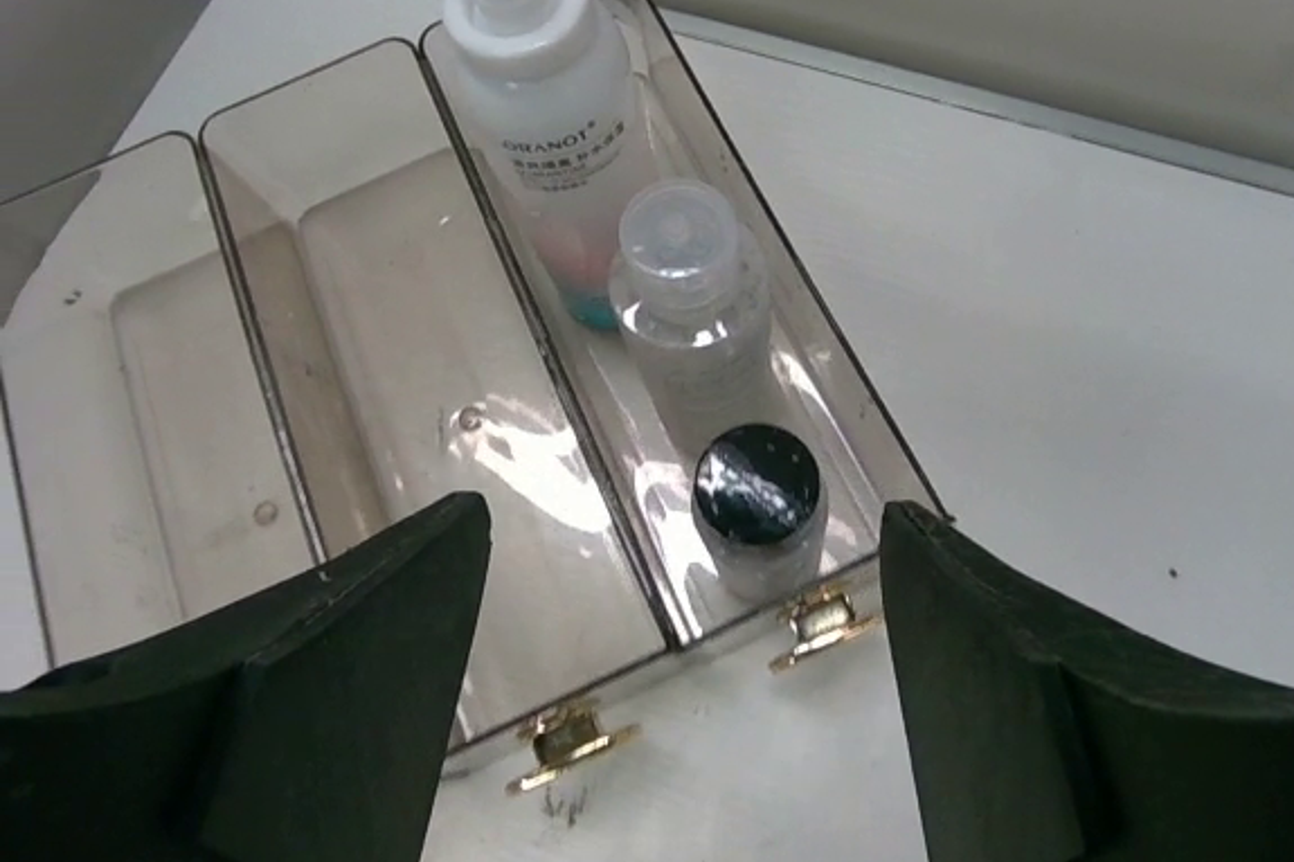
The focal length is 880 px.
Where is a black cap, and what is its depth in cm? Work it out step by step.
Pixel: (757, 478)
Endpoints: (694, 485), (820, 485)
Apparent span = 820 - 694 = 126 px
Actual span ~ 2.9 cm
Depth = focal length * actual span / apparent span = 880 * 2.9 / 126 = 20.3 cm
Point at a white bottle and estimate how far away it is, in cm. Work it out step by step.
Pixel: (547, 102)
Endpoints: (482, 149), (631, 65)
Apparent span = sqrt((631 - 482)**2 + (149 - 65)**2) = 171 px
Actual span ~ 4.3 cm
Depth = focal length * actual span / apparent span = 880 * 4.3 / 171 = 22.1 cm
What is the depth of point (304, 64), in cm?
37.5
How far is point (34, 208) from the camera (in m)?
0.293
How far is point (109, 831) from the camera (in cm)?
5.9
